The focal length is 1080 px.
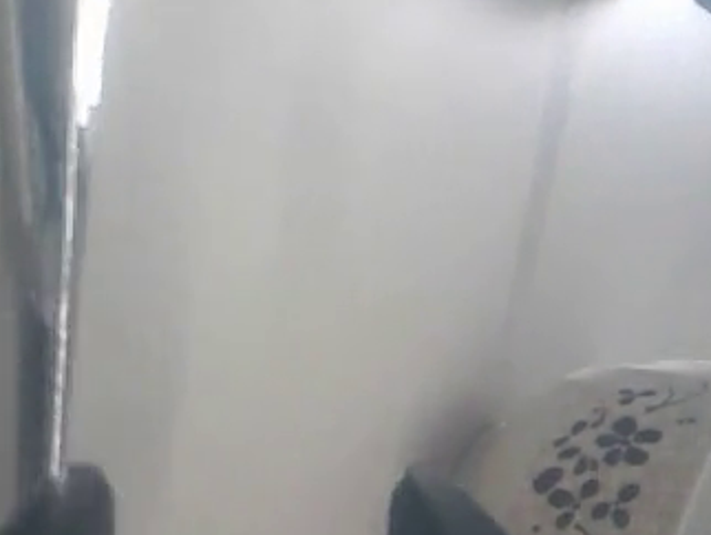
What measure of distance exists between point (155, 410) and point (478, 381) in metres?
0.119

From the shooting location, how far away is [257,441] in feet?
0.587

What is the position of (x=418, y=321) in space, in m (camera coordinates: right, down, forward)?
(0.013, 0.011, 0.221)

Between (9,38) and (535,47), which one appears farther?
(535,47)

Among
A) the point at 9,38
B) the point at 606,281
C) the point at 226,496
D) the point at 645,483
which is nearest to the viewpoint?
the point at 9,38

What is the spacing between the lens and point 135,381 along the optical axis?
0.483 ft

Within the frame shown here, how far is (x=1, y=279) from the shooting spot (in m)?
0.122

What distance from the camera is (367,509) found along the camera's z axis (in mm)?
222

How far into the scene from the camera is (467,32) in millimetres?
208

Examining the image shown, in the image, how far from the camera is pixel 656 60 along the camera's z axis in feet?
1.035

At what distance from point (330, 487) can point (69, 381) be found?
8.1cm

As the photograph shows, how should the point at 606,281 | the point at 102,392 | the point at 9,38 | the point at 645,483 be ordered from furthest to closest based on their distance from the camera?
the point at 606,281, the point at 645,483, the point at 102,392, the point at 9,38

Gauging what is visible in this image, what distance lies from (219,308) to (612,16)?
156 mm

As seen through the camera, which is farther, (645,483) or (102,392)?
(645,483)

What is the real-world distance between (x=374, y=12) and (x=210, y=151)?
0.144 ft

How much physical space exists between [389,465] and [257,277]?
75mm

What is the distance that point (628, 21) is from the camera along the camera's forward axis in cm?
28.6

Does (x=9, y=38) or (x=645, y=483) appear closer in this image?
(x=9, y=38)

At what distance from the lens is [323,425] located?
0.647 ft

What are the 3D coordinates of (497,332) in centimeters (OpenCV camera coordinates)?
(3.3, 1.5, 26.1)

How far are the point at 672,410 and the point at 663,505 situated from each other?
0.081 feet

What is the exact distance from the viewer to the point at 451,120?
21.2 cm

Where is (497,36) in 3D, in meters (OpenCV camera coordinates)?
(0.028, -0.046, 0.221)
